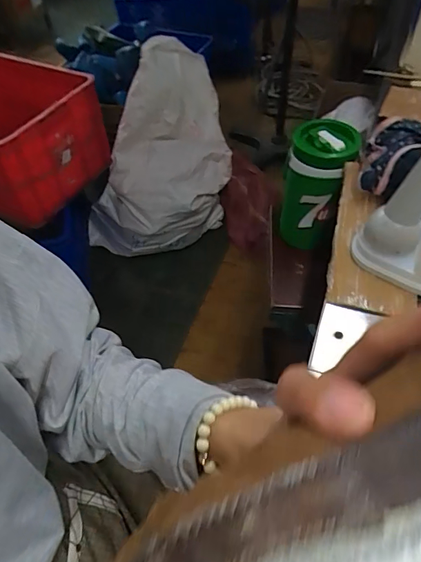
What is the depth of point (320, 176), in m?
0.772
